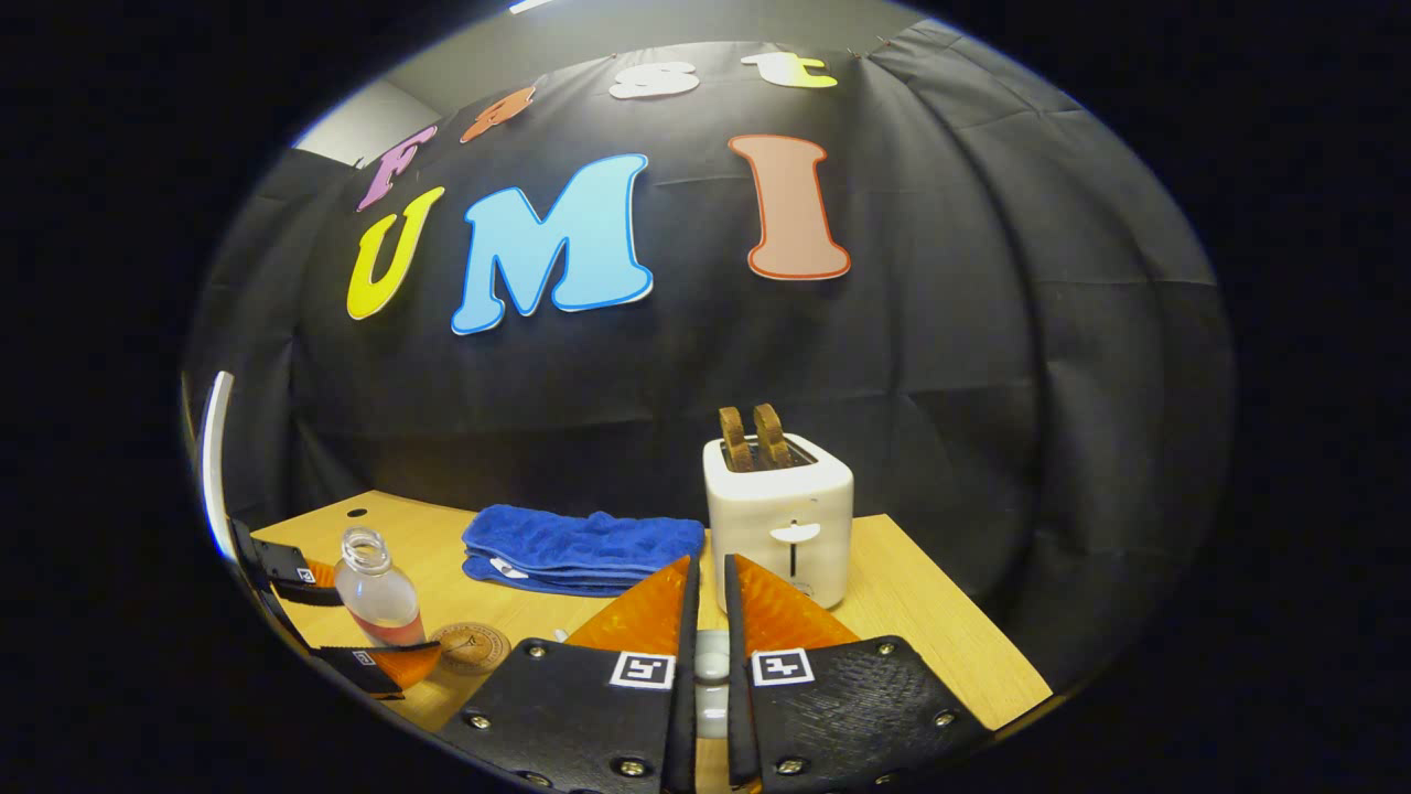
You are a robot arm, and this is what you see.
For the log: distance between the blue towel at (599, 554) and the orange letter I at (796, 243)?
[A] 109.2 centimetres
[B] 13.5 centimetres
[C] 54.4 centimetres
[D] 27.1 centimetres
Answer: [C] 54.4 centimetres
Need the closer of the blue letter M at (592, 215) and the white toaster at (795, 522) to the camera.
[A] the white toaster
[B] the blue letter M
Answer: [A] the white toaster
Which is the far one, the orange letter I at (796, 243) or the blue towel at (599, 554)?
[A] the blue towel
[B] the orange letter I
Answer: [B] the orange letter I
